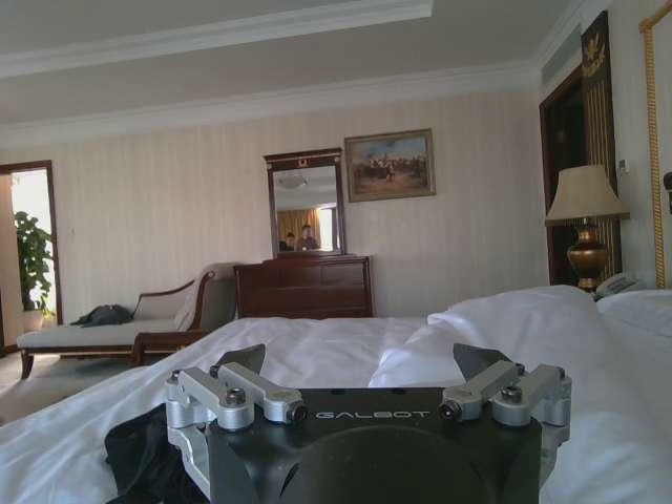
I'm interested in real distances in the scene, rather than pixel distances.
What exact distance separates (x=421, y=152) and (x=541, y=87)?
114.0 cm

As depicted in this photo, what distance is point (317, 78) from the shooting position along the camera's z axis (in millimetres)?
3639

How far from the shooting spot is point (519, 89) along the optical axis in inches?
142.20

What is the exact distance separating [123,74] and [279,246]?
75.11 inches

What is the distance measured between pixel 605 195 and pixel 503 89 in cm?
177.9

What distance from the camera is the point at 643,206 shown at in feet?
7.132

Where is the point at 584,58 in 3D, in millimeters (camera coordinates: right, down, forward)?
(1604, -1297, 2657)

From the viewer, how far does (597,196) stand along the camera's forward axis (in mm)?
2264

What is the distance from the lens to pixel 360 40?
3033 mm

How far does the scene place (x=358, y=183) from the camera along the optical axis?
3.821 meters

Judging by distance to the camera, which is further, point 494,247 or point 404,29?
point 494,247

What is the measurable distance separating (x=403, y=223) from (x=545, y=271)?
130.6 centimetres

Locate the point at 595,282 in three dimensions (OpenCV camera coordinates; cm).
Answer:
(147.8, 14.4, 234.4)

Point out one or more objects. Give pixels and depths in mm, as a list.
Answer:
- black shirt (142, 457): 607 mm

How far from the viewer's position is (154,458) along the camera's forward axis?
587 millimetres

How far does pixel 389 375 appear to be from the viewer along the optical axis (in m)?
0.384

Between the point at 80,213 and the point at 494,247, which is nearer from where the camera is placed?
the point at 494,247

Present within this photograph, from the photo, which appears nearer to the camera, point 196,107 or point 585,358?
point 585,358
